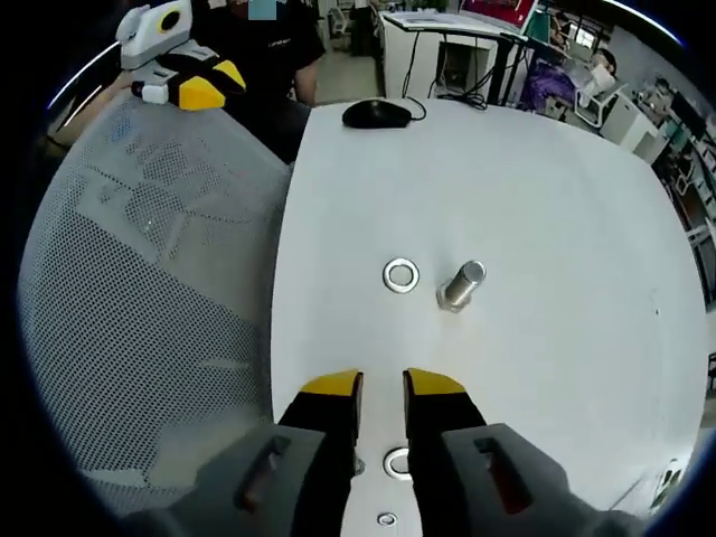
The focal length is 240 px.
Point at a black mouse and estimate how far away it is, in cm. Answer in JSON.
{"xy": [374, 112], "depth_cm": 32.5}
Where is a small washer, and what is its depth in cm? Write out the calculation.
Location: (398, 288)
Endpoints: (388, 262), (413, 288)
Apparent size = sqrt((413 - 388)**2 + (288 - 262)**2) = 36 px
Real size ~ 3.6 cm
Distance from the camera = focal length * real size / apparent size = 240 * 3.6 / 36 = 24.0 cm
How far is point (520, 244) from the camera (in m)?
0.242
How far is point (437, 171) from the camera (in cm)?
29.3
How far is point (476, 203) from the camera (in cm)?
26.9
